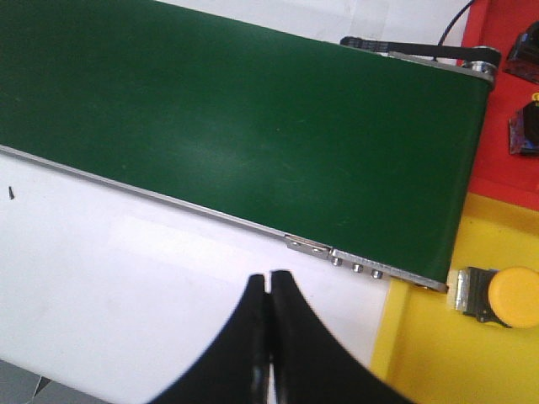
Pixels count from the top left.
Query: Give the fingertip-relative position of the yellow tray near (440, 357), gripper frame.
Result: I can touch the yellow tray with my fingertips by moving 13.1 centimeters right, 16.0 centimeters down and 15.5 centimeters forward.
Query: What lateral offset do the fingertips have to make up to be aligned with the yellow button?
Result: The lateral offset of the yellow button from the gripper fingertips is 15.0 centimeters right.
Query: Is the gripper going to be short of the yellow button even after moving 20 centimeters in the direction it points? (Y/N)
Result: N
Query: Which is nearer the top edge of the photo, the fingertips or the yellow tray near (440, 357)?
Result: The fingertips are closer to the top edge than the yellow tray near (440, 357).
